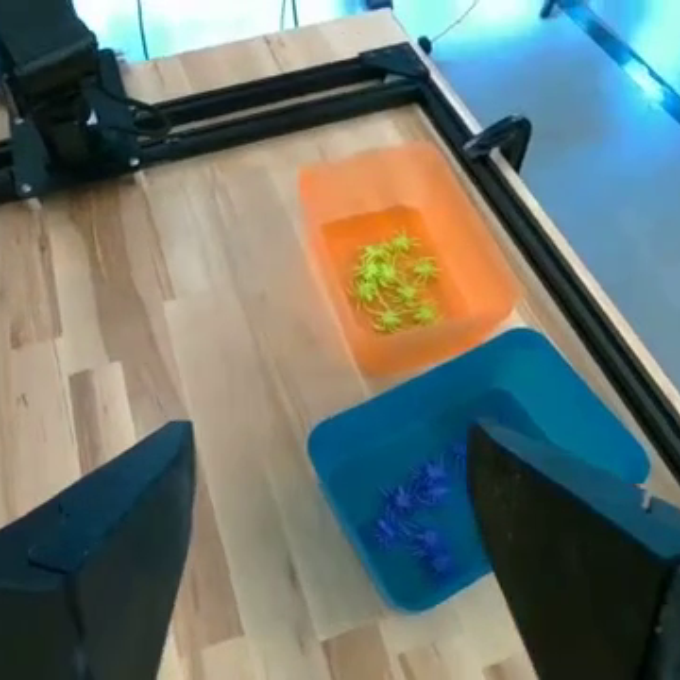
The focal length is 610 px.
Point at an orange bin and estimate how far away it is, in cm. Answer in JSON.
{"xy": [380, 195], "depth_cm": 58.0}
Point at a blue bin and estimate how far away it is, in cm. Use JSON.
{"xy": [510, 384], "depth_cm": 46.5}
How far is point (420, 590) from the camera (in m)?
0.396
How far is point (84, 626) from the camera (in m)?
0.060
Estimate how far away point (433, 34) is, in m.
2.206
